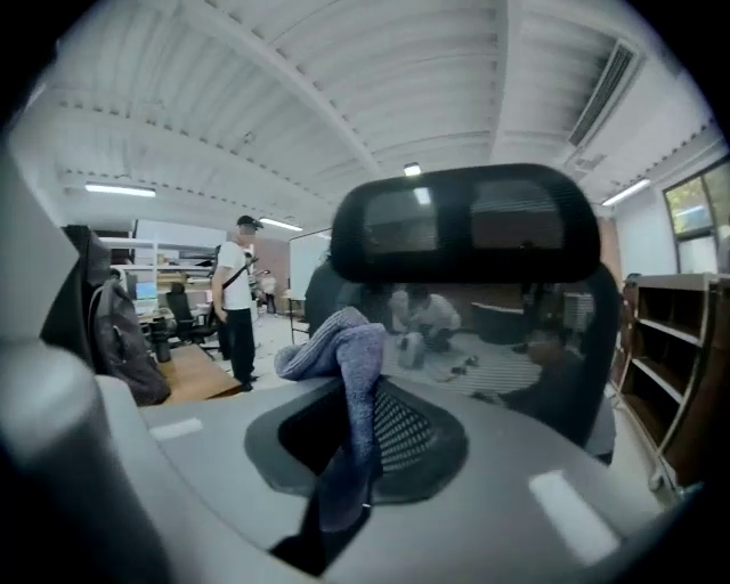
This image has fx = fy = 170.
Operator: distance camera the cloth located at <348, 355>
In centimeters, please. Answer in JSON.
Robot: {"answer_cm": 8.7}
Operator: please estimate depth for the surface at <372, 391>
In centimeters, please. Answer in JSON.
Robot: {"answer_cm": 8.6}
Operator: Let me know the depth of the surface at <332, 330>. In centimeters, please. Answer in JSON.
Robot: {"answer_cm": 9.1}
